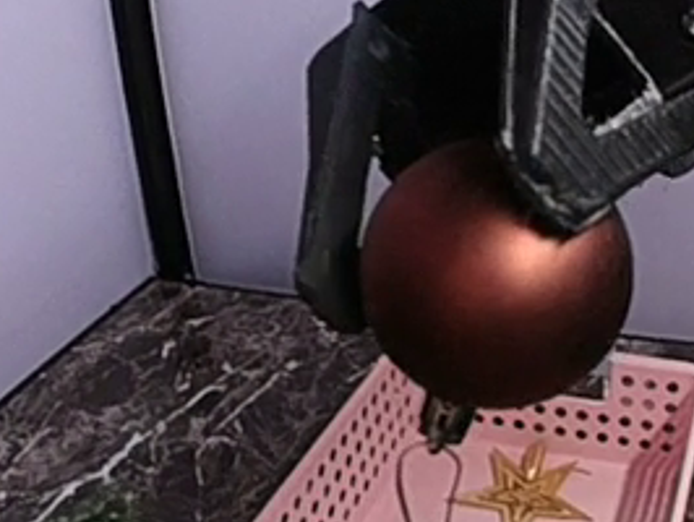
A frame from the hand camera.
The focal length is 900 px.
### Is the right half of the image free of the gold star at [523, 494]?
No.

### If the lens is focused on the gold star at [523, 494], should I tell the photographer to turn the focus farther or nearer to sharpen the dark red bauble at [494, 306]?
Nearer.

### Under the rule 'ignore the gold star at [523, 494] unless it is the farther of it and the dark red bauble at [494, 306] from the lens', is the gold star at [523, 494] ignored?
No.

